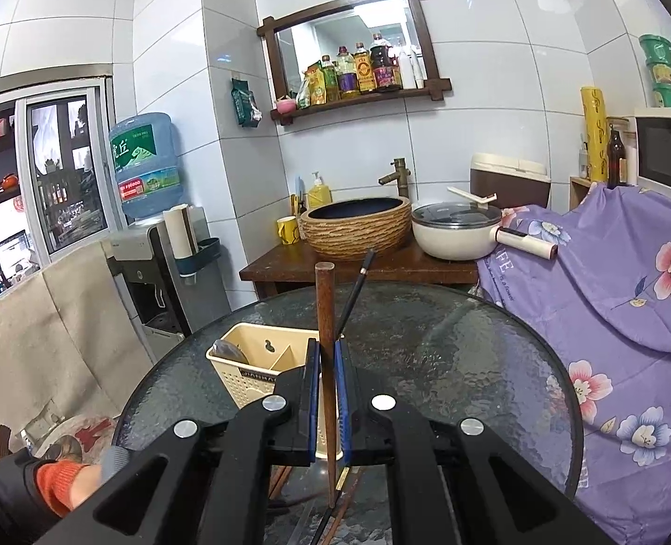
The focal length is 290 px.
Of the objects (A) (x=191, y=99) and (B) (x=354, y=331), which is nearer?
(B) (x=354, y=331)

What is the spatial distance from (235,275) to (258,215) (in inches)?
10.25

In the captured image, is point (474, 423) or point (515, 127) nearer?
point (474, 423)

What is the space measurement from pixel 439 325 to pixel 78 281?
1231mm

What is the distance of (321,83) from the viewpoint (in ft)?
3.225

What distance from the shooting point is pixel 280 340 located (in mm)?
330

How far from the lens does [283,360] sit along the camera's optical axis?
1.052ft

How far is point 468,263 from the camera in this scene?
771 millimetres

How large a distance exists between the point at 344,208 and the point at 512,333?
833mm

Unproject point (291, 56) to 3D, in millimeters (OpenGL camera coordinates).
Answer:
(-196, 1002, -1053)

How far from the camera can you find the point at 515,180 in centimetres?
76.5

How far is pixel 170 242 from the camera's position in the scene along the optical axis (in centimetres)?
86.5

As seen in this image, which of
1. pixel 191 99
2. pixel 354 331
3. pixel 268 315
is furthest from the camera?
pixel 191 99

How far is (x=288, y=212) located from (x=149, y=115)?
0.771 meters

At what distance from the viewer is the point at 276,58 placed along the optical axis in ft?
3.425

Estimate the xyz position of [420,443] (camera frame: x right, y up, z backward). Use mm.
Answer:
(22, -44, -63)

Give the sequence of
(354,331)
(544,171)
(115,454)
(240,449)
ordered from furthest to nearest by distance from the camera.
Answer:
(544,171) > (354,331) > (115,454) > (240,449)

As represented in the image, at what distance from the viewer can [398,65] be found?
0.862 meters

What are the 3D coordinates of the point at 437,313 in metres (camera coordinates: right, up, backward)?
(0.215, -0.086, -0.576)

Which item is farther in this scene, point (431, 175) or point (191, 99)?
point (431, 175)

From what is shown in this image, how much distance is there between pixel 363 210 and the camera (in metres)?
1.131

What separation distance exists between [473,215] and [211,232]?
95.0cm

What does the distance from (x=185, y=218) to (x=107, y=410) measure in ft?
2.989
